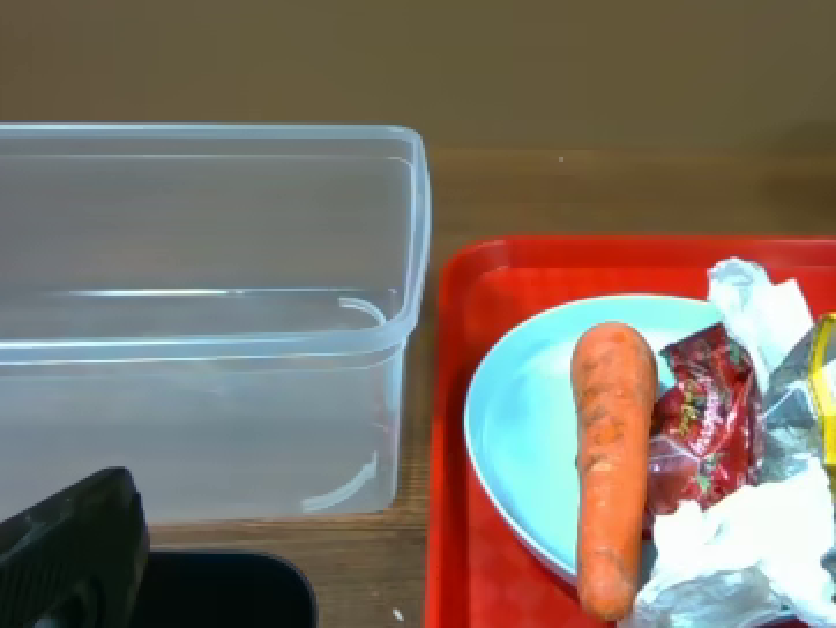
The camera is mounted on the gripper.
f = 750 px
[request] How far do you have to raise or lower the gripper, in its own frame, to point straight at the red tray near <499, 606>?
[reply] 16.2 cm down
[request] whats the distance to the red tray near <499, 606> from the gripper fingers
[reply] ~19.7 cm
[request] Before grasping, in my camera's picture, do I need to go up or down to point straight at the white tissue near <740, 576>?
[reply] Down
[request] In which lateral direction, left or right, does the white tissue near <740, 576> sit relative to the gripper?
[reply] Right
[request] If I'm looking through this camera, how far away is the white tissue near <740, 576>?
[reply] ~23.3 cm
